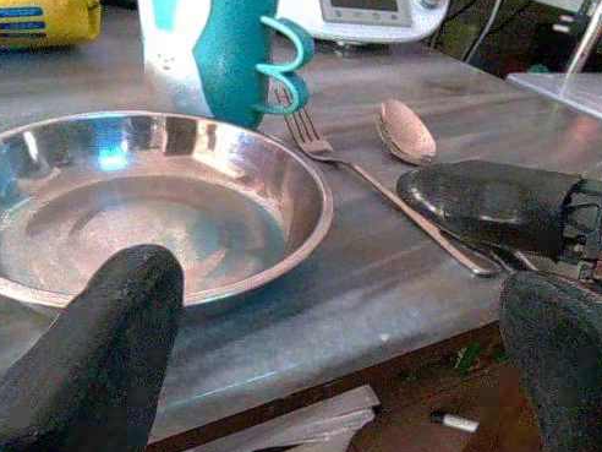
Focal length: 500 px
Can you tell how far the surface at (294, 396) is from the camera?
18.3 centimeters
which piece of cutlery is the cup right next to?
The fork.
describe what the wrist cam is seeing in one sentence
A grey streaked tabletop with a shiny round metal dish, a teal and white cup with a wavy handle, a fork and a spoon, with black gripper fingers in the foreground.
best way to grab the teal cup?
By its handle or around the body, kept upright.
